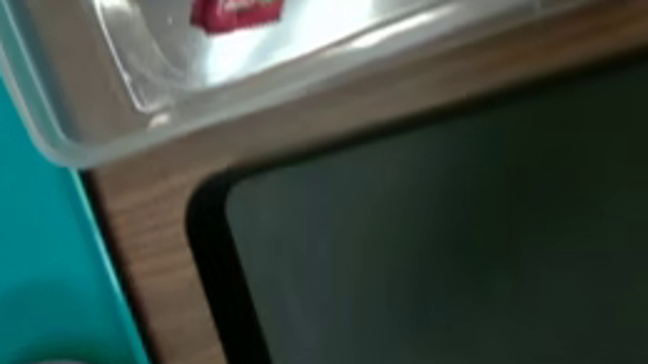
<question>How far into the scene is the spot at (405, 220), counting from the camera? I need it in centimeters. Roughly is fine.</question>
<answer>About 40 centimeters from the camera.</answer>
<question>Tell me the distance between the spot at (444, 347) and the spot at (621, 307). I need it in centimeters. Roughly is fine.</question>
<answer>Around 8 centimeters, point to point.</answer>
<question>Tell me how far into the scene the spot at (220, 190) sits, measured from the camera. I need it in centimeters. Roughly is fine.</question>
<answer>The depth is 41 centimeters.</answer>
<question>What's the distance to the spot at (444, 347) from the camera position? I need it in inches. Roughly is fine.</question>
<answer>16 inches or so.</answer>
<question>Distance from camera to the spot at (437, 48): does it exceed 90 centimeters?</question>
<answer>No</answer>
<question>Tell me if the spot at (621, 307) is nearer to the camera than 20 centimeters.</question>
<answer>No</answer>
